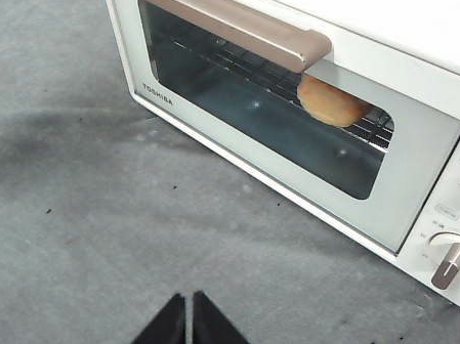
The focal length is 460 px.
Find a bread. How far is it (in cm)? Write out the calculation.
Pixel: (334, 111)
Opposite edges: (298, 89), (359, 118)
Span in the image = √((359 - 298)² + (118 - 89)²) = 68 px
Physical span ≈ 4.7 cm
Depth = focal length × physical span / span in the image = 460 × 4.7 / 68 = 31.8 cm
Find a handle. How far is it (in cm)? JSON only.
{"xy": [291, 47], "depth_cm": 24.9}
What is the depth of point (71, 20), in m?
0.64
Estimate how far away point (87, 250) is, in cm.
41.7
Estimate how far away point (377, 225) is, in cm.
33.5
